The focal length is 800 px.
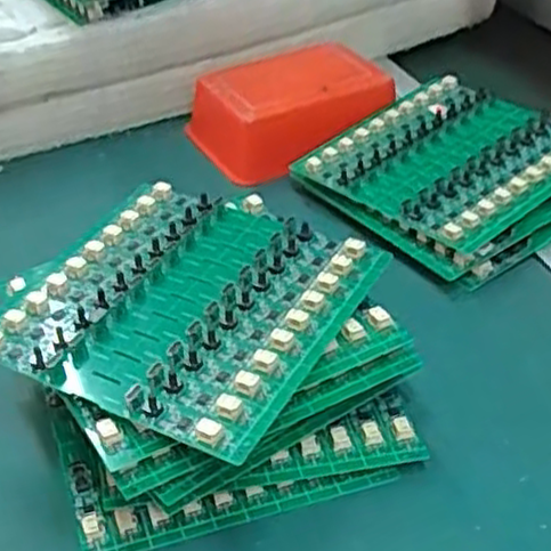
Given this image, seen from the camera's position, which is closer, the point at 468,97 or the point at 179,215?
the point at 179,215

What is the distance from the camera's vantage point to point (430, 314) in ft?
1.404

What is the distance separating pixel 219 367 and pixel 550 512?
5.96 inches

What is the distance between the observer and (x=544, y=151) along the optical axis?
511 millimetres

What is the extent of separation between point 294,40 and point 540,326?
31.9 cm

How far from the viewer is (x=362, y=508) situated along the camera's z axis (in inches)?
13.23

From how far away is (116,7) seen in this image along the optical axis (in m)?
0.583

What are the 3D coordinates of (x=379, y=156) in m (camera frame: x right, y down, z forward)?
(0.062, -0.069, 0.516)

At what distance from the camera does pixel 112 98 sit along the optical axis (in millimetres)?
588

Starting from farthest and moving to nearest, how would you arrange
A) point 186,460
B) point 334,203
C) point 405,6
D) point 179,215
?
1. point 405,6
2. point 334,203
3. point 179,215
4. point 186,460

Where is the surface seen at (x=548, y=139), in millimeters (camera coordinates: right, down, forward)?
(162, -78, 520)

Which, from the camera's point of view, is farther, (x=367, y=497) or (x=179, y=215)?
(x=179, y=215)

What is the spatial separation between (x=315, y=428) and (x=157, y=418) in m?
0.081

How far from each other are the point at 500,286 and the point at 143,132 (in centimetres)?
29.1

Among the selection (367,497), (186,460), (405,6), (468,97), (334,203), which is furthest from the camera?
(405,6)

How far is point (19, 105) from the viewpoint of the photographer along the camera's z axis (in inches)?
21.91

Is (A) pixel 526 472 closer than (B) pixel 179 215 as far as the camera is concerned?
Yes

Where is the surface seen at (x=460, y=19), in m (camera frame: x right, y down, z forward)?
(0.145, -0.200, 0.702)

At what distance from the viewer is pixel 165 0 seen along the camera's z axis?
59.3cm

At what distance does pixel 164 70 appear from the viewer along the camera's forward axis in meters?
0.597

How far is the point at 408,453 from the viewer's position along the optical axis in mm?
345

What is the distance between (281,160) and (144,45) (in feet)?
0.414

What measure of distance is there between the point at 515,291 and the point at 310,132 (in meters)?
0.181
